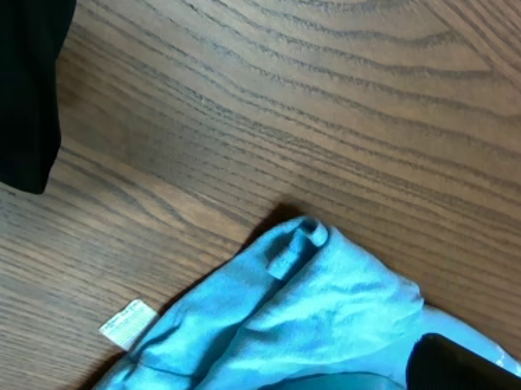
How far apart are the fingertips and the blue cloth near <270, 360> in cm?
13.5 centimeters.
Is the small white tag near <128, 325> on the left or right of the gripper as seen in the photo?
Left.
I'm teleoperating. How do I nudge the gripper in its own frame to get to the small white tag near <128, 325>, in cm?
3.5 centimeters to the left, 8.8 centimeters down, 10.2 centimeters forward.
